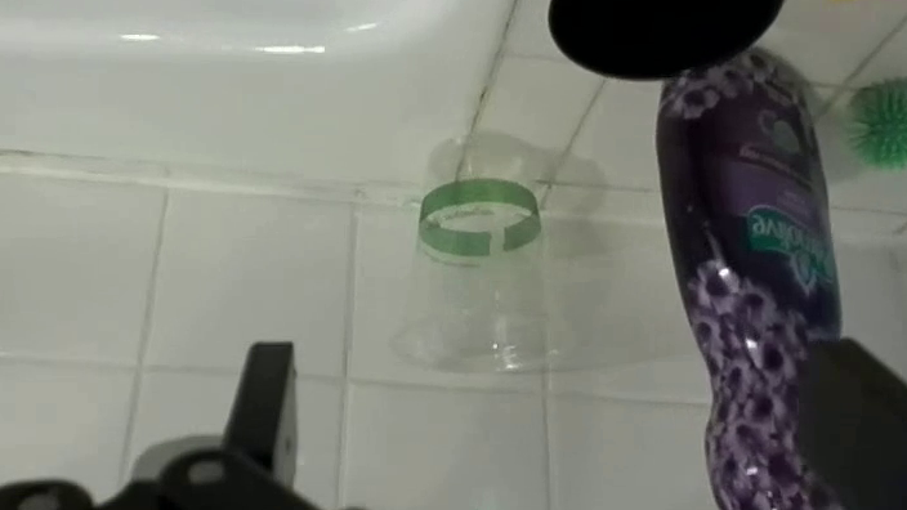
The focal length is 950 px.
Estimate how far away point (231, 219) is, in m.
0.534
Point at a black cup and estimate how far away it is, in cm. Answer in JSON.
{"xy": [666, 1], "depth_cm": 34.6}
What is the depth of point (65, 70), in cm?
45.4
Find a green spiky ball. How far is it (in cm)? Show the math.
Position in the image: (896, 128)
Edge pixels: (894, 80), (894, 169)
Apparent size = 169 - 80 = 89 px
Physical size ≈ 4.1 cm
Distance = focal length * physical size / apparent size = 950 * 4.1 / 89 = 43.8 cm
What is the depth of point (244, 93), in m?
0.464
